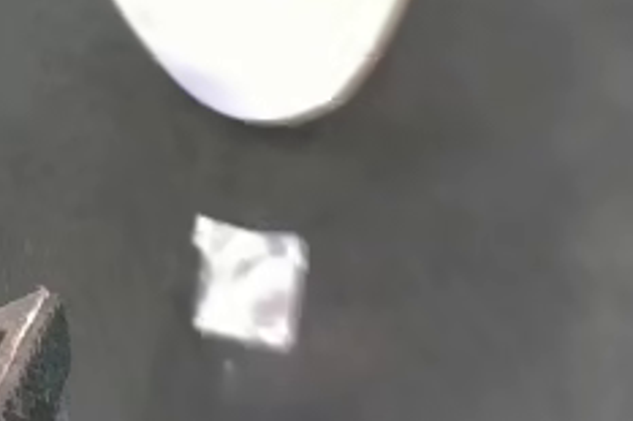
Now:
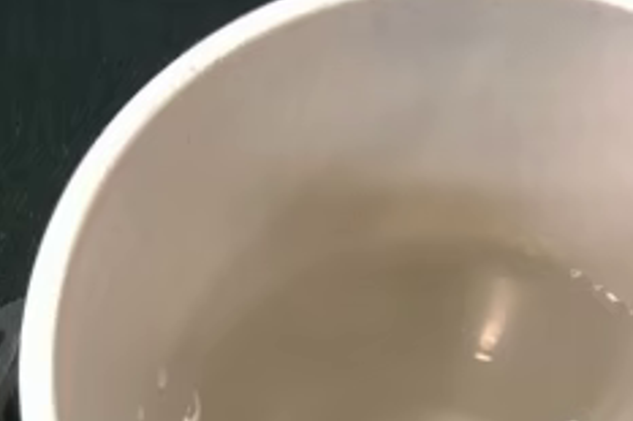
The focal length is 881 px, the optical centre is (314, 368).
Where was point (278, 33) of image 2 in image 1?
out of view
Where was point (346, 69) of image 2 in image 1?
out of view
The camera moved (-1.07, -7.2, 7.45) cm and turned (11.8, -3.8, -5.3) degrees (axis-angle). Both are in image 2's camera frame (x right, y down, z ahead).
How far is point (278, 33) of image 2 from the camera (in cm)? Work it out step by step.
Match in image 1: out of view, so can't triangulate
Estimated depth ≈ 8.7 cm
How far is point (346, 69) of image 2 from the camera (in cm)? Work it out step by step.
Match in image 1: out of view, so can't triangulate
Estimated depth ≈ 9.3 cm
